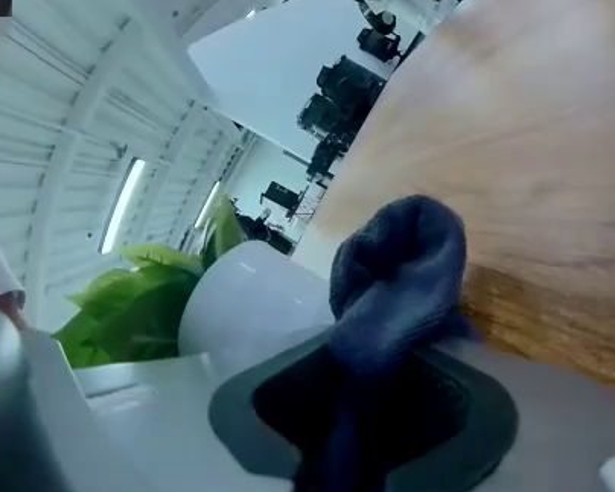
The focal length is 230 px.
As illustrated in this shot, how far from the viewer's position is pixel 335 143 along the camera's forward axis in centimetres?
174.3

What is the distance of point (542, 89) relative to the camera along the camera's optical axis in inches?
3.14

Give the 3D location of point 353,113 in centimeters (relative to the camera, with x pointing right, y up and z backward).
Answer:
(54.3, 174.1, -267.9)

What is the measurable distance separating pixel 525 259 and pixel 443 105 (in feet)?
0.808

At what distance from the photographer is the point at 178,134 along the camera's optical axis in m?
3.313

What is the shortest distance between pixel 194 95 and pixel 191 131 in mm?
617

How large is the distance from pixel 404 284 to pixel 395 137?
1.185ft

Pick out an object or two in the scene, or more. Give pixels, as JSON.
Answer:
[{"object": "cloth", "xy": [401, 277]}]

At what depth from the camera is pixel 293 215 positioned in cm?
330.6

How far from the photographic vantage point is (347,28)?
3423 millimetres

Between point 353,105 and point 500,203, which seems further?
point 353,105

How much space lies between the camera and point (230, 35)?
3189 millimetres

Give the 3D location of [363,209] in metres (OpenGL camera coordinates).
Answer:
(0.085, 0.056, -0.346)

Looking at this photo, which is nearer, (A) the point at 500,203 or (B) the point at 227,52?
(A) the point at 500,203

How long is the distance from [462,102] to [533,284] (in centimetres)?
21.8

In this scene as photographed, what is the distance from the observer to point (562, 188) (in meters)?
0.064

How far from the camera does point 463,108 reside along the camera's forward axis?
173 mm

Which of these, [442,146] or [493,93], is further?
[442,146]
